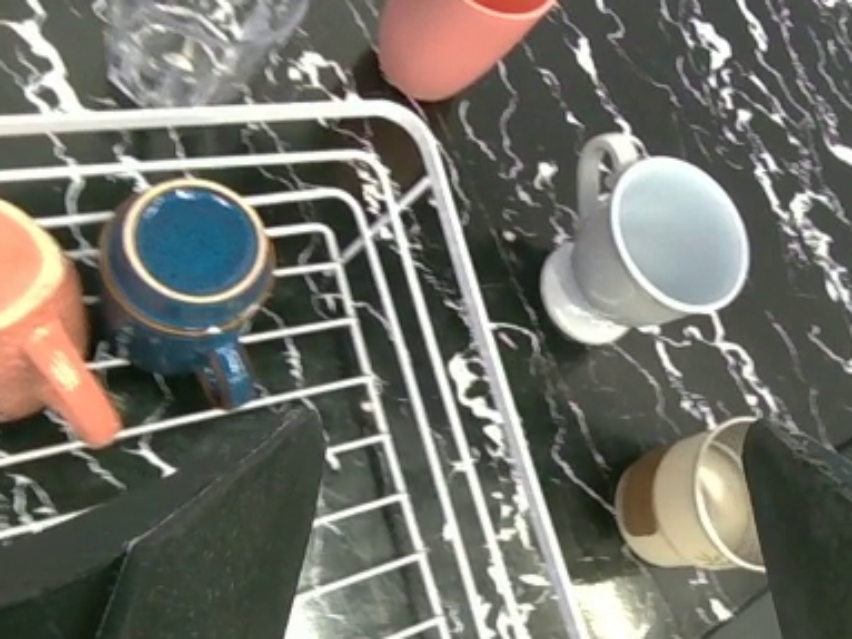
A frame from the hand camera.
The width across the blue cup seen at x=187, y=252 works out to 0.057 m.
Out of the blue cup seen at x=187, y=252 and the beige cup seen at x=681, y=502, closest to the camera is the blue cup.
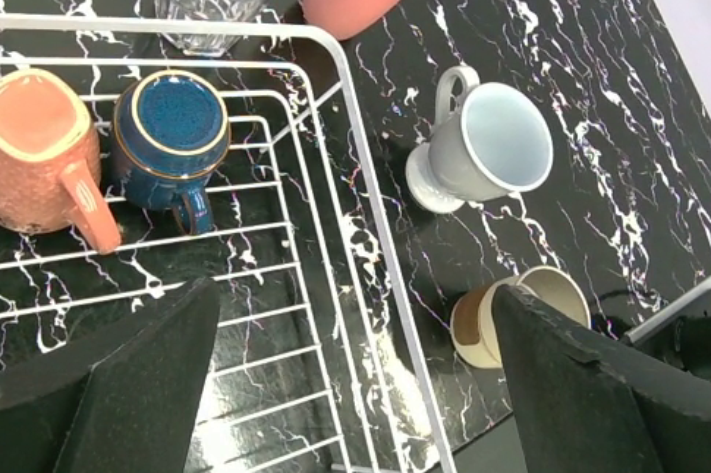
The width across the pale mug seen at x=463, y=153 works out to 0.092 m.
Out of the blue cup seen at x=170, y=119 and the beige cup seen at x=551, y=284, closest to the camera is the blue cup.
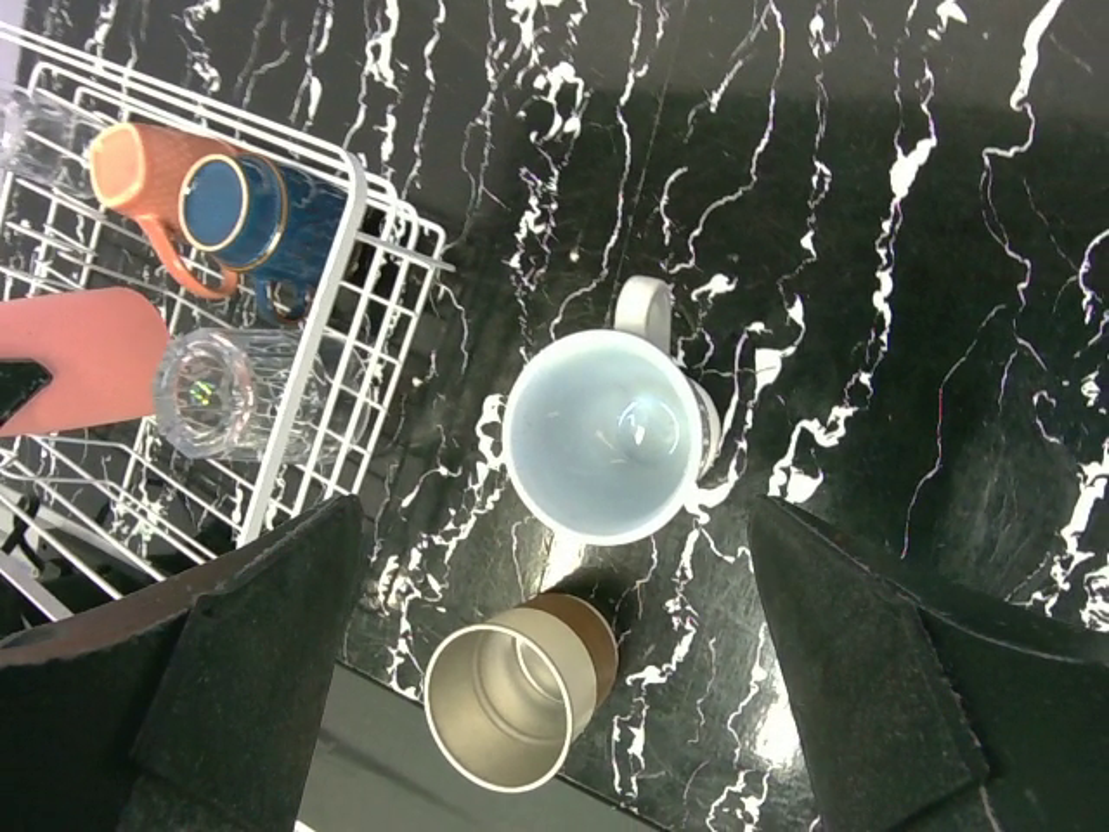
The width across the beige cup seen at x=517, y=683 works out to 0.075 m.
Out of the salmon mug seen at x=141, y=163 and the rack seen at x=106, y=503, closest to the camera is the salmon mug.
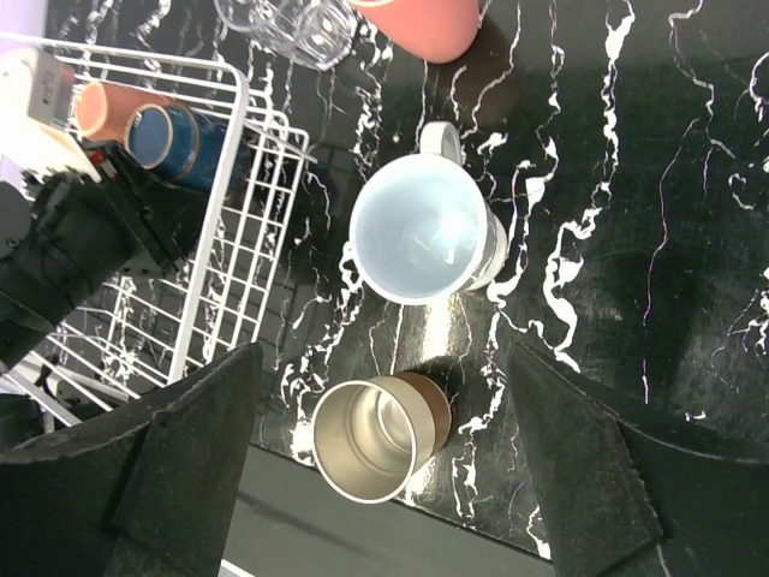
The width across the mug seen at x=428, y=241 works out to 0.084 m.
